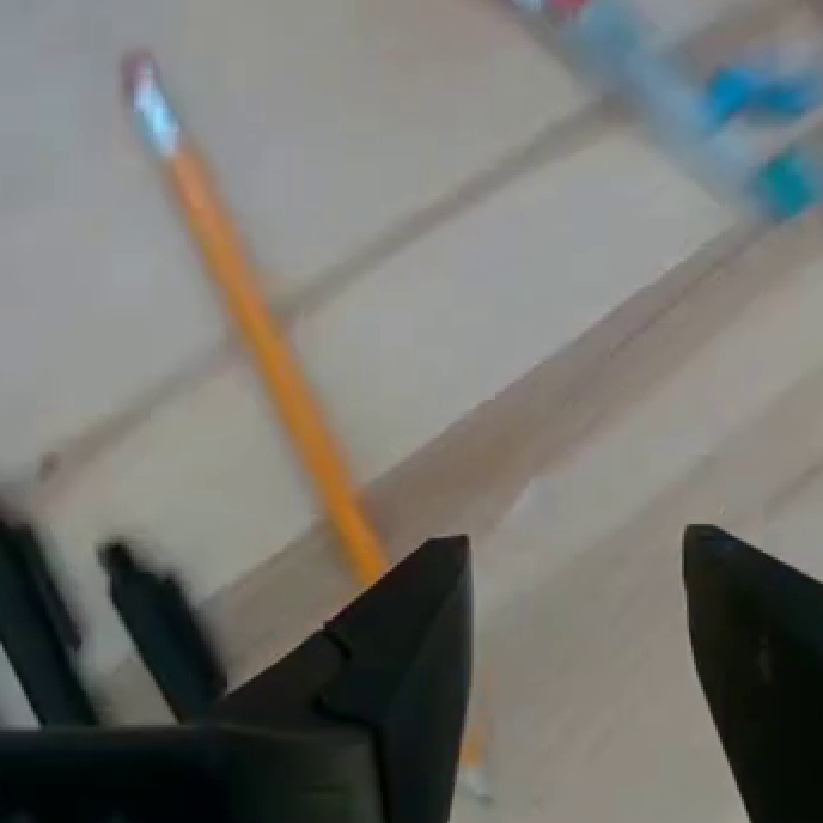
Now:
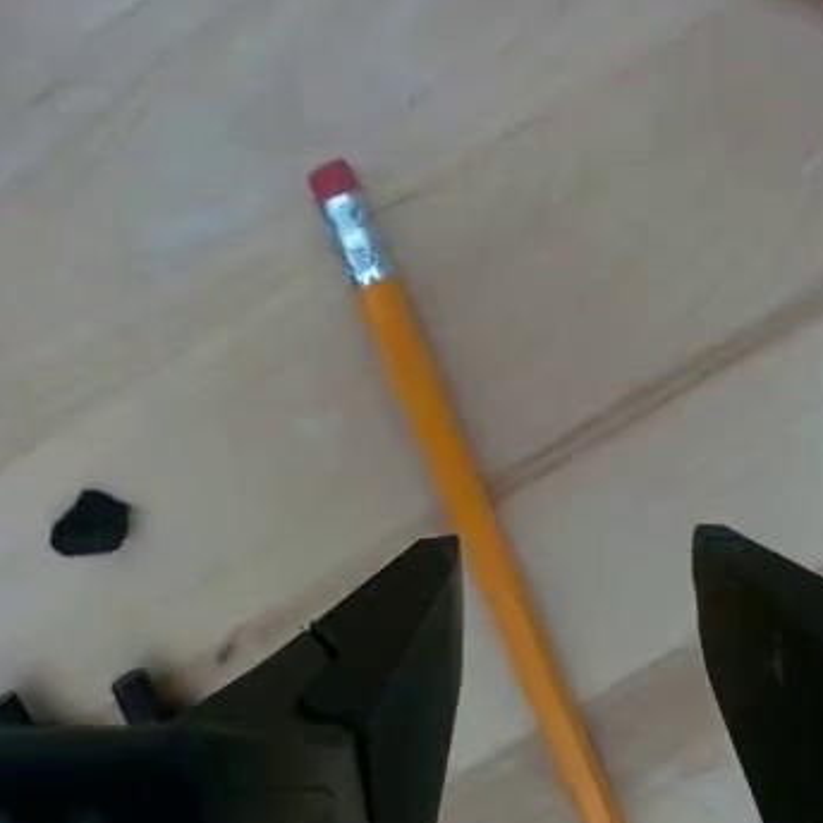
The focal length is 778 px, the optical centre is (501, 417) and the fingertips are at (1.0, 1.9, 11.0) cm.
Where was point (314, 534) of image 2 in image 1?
[128, 357]
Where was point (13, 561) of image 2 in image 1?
out of view
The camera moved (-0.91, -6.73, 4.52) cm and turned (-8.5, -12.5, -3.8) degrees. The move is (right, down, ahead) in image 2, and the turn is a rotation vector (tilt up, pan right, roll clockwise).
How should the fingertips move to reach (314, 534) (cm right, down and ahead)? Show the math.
In image 1: (128, 357)
Lens distortion: small
Without the rotation = (128, 357) rotated by (8.5, 12.5, 3.8) degrees = (322, 229)
Parallax in y = 229 − 534 = -305 px
Pixels from centre = 229 − 417 = -188 px
Depth = (focal length × move down − pixels from centre × move ahead) ÷ parallax = (778 × (-6.73) − (-188) × 4.52) ÷ (-305) = (-5235.94 − (-849.76)) ÷ (-305) = -4386.18 ÷ (-305) = 14.4 cm
Right of the camera = (x − centre x) × depth ÷ focal length = (314 − 501) × 14.4 ÷ 778 = -3.5 cm
Down from the camera = (y − centre y) × depth ÷ focal length = (534 − 417) × 14.4 ÷ 778 = 2.2 cm
Offset = (right, down, depth) − fingertips = (-3.5, 2.2, 14.4) − (1.0, 1.9, 11.0) = (-4.5, 0.3, 3.4) cm
Would closing now pinch that exact spot? no
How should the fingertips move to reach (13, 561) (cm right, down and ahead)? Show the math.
In image 1: out of view, so can't triangulate
Depth ≈ 14.3 cm
Right of the camera = (x − centre x) × depth ÷ focal length = (13 − 501) × 14.3 ÷ 778 = -9.0 cm
Down from the camera = (y − centre y) × depth ÷ focal length = (561 − 417) × 14.3 ÷ 778 = 2.6 cm
Offset = (right, down, depth) − fingertips = (-9.0, 2.6, 14.3) − (1.0, 1.9, 11.0) = (-10.0, 0.7, 3.3) cm
Would closing now pinch that exact spot? no
